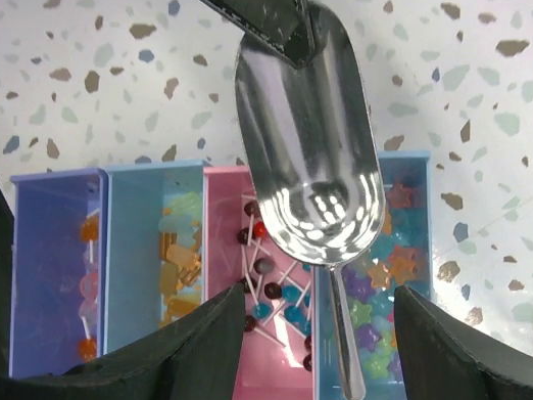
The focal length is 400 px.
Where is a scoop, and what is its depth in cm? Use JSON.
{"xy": [303, 117], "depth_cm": 17.8}
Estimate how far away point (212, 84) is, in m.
0.355
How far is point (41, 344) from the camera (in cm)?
30.7
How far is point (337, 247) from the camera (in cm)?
17.9
